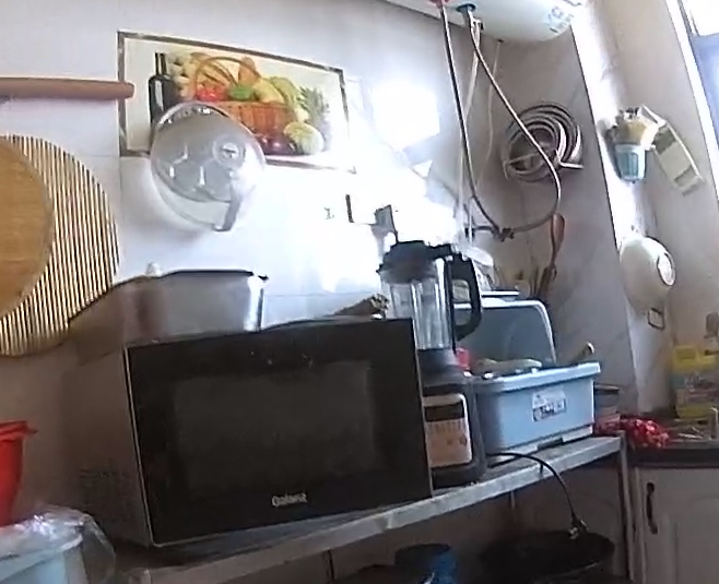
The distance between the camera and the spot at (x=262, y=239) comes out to 1.40 m.
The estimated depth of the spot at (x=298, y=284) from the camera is 1.43 m.
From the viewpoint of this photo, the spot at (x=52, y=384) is 1.05 m away.
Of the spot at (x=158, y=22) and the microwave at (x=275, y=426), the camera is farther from the spot at (x=158, y=22).
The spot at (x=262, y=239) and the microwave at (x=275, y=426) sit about 0.63 m from each other.
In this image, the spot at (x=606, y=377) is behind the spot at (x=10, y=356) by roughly 0.78 m.
